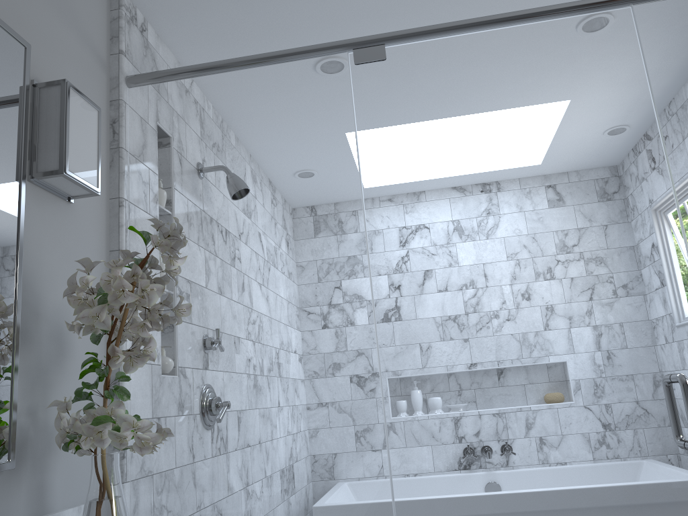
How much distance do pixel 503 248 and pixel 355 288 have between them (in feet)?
5.33

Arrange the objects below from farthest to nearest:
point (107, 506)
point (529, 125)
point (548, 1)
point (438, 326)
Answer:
point (529, 125), point (438, 326), point (548, 1), point (107, 506)

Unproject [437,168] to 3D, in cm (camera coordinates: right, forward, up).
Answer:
(105, 673, 101)

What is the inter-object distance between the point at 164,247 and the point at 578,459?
477 centimetres

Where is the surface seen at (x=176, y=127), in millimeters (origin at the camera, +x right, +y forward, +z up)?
(-1686, 5993, 1314)

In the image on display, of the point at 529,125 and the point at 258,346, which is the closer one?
the point at 258,346

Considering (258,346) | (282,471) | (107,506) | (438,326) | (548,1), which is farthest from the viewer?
(438,326)

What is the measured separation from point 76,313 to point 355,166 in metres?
5.52

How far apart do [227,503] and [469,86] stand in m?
4.42

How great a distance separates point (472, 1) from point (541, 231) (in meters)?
4.44

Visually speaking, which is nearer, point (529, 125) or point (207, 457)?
point (207, 457)

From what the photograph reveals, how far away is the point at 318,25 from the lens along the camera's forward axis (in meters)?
2.24

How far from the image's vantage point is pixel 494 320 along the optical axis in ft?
19.2

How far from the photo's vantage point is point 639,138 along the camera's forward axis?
6165mm

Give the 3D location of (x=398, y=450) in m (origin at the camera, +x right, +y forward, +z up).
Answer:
(0.49, 5.41, -1.75)

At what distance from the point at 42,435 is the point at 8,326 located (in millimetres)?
282

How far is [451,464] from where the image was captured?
17.1ft

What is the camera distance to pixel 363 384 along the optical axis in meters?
5.85

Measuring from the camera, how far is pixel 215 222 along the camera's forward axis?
577cm

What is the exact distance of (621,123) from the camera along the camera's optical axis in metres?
6.05

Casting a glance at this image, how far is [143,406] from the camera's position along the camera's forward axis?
4433mm

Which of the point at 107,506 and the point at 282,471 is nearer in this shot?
the point at 107,506

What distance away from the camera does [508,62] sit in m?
5.86
